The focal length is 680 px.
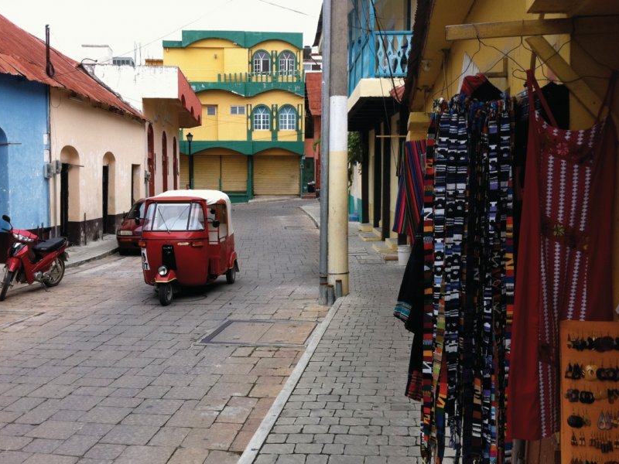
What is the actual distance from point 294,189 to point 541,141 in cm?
4468

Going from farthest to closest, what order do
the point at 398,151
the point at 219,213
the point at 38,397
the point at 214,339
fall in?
the point at 398,151 → the point at 219,213 → the point at 214,339 → the point at 38,397

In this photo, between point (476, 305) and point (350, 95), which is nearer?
point (476, 305)

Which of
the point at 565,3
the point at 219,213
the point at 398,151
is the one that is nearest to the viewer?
the point at 565,3

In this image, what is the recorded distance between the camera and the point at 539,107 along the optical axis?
342 centimetres

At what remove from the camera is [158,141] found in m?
29.3

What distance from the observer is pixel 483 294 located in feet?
11.2

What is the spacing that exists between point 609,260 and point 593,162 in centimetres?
48

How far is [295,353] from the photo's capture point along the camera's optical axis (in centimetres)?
796

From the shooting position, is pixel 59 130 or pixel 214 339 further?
pixel 59 130

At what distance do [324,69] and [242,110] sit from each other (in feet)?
117

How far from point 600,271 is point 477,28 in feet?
4.51

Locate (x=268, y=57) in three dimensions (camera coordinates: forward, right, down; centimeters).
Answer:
(4570, -280, -1178)

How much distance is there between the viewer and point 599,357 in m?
2.96

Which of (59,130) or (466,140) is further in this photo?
(59,130)

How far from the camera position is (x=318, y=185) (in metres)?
49.4

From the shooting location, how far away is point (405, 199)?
4.95 m

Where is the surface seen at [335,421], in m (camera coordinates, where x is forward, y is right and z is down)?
(5.40, 0.21, 1.51)

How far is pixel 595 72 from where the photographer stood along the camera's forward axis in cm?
339

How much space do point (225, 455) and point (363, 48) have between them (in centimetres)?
1163

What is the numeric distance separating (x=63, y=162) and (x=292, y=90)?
28.7m

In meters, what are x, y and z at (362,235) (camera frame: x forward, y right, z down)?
(21.24, 1.66, 0.11)

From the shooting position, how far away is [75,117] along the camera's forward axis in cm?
1874
